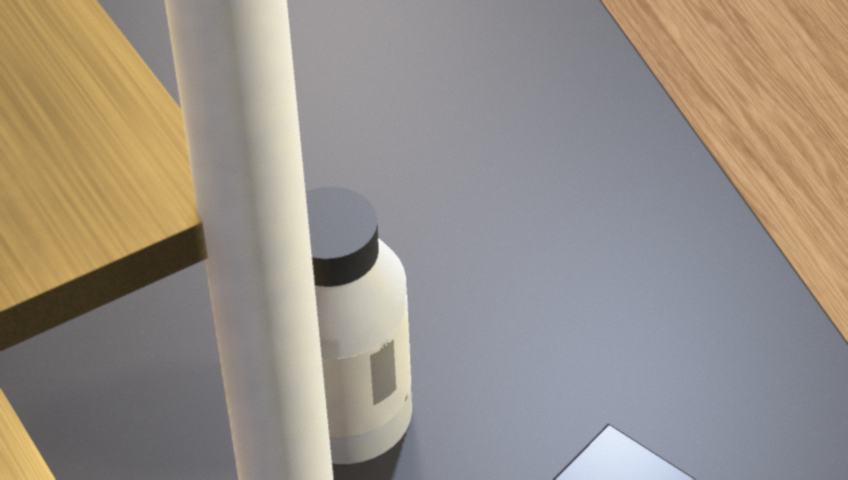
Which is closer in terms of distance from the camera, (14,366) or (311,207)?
(311,207)

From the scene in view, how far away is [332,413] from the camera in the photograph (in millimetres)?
666

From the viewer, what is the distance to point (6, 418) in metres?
0.69

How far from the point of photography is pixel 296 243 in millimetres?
341

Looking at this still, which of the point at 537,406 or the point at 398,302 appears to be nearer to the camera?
the point at 398,302

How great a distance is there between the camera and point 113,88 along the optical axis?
36.0cm

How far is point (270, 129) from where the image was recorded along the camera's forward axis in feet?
1.05

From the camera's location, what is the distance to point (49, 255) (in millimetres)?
334

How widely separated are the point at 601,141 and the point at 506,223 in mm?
56

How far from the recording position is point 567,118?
0.79 meters

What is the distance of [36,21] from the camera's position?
37.3 cm

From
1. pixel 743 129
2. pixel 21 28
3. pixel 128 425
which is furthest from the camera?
pixel 743 129

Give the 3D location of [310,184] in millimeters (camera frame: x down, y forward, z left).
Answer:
(-21, 774, 42)

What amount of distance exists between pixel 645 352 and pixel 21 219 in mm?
403

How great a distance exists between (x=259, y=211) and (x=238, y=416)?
2.23 inches

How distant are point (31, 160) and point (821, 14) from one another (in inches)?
74.86

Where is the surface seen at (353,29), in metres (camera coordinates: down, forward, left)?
(-0.084, 0.832, 0.028)
